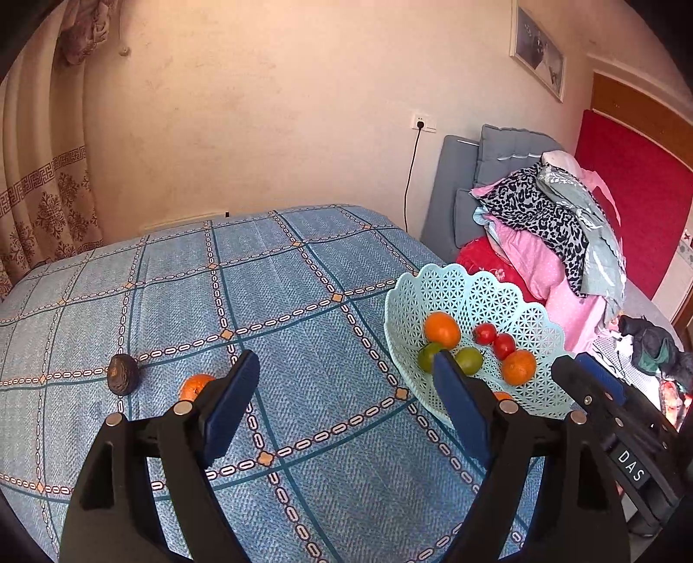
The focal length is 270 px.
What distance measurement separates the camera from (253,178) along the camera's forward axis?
0.997m

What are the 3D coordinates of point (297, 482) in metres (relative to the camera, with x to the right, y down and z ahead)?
(-0.033, 0.143, 0.152)

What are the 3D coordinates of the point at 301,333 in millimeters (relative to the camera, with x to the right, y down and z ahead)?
(-43, 50, 266)

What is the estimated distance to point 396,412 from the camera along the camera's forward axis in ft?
0.672

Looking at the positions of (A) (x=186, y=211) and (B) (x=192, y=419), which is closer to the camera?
(B) (x=192, y=419)

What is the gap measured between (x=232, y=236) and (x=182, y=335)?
0.693ft

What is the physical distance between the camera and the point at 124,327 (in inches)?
8.85

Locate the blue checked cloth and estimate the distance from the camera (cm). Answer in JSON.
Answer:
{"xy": [303, 303], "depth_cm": 29.3}

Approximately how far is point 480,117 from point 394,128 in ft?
2.227

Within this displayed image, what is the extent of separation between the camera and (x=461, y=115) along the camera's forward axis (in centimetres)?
121.4

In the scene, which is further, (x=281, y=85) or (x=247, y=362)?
(x=281, y=85)

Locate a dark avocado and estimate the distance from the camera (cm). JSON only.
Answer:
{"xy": [124, 375], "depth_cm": 16.4}

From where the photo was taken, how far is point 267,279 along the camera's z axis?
1.060ft

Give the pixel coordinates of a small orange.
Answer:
(195,386)

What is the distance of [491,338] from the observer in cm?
25.6

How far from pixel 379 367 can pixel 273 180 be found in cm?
101.1

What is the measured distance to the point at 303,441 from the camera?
18.0 cm

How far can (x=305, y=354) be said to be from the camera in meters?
0.244

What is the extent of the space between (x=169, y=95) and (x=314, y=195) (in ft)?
2.599
